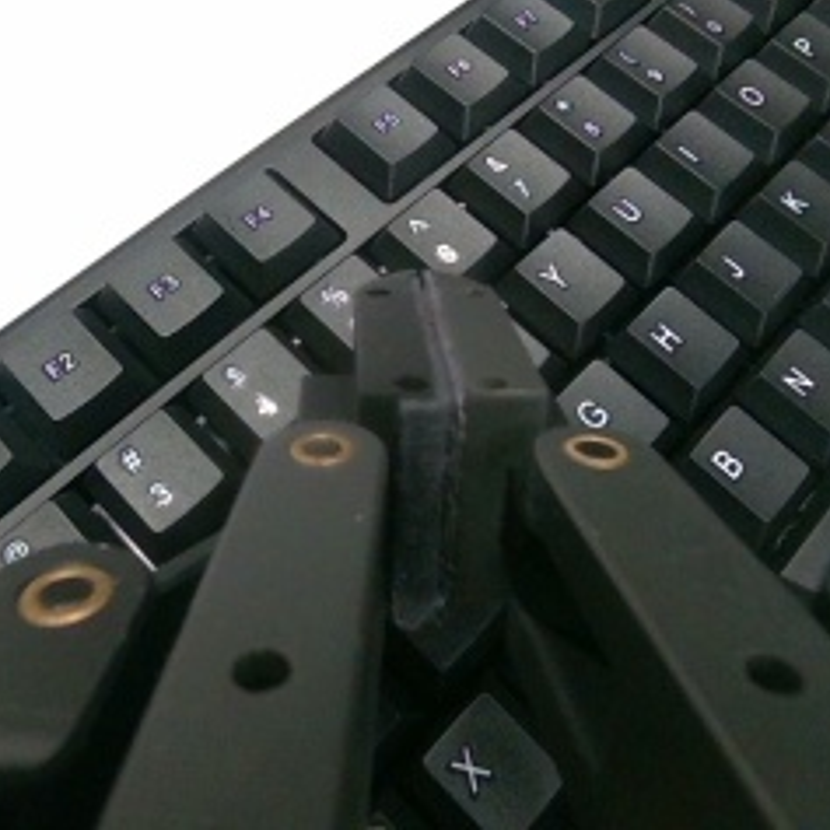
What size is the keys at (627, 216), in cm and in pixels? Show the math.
Real size ≈ 1.6 cm
Edge pixels: (601, 193), (675, 258)
Size in pixels = √((675 - 601)² + (258 - 193)²) = 98 px
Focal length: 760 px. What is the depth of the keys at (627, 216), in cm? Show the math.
Depth = focal length · real size / size in pixels = 760 · 1.6 / 98 = 12.4 cm
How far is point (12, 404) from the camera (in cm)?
10.9
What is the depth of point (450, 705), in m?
0.097
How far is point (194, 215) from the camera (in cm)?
12.2
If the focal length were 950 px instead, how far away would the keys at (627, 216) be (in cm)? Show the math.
Depth = focal length · real size / size in pixels = 950 · 1.6 / 98 = 15.5 cm
